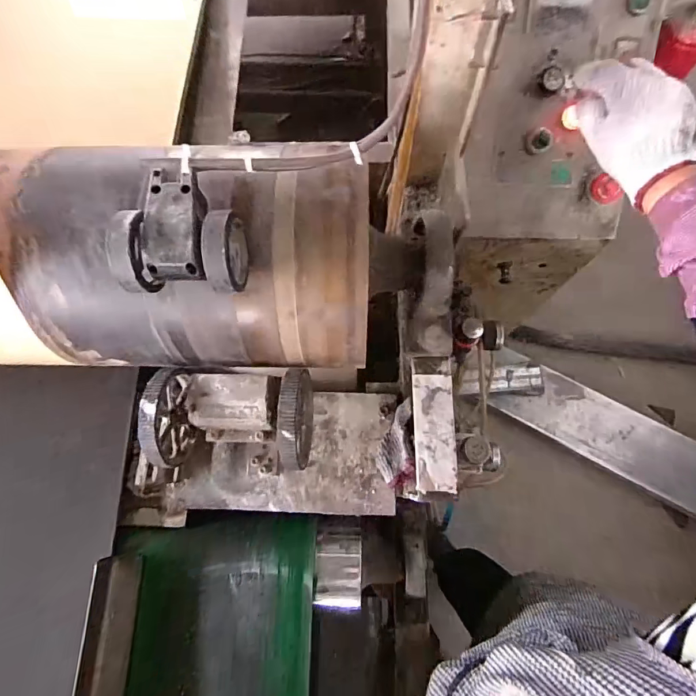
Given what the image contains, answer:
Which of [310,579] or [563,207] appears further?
[563,207]

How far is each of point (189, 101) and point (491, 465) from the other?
2.588 ft

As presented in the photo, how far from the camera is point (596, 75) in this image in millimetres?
402

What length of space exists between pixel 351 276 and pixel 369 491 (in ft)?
1.003

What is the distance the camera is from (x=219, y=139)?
715 mm

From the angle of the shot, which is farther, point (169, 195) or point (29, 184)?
point (29, 184)

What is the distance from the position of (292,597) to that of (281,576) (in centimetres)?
2.6

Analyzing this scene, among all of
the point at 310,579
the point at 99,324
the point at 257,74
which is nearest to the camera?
the point at 99,324

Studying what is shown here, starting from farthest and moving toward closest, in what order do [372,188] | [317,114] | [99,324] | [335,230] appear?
[317,114] > [372,188] > [99,324] > [335,230]

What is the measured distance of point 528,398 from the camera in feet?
4.098

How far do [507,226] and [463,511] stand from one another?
825 mm

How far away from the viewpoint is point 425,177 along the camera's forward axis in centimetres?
54.0

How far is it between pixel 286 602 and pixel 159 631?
0.155m

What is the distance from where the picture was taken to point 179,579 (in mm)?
509

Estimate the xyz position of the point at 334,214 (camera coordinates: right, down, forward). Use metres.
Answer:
(-0.012, -0.114, 0.354)

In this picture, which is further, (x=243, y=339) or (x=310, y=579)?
(x=310, y=579)

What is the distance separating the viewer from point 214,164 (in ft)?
1.064

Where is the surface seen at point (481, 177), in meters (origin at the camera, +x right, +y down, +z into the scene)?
(0.184, -0.235, 0.568)

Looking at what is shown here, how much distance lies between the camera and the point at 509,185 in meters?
0.561

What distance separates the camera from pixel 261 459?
0.548 metres

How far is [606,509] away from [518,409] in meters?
0.345

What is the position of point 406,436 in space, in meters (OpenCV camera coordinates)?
(0.072, 0.110, 0.511)

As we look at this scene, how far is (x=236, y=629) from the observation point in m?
0.485
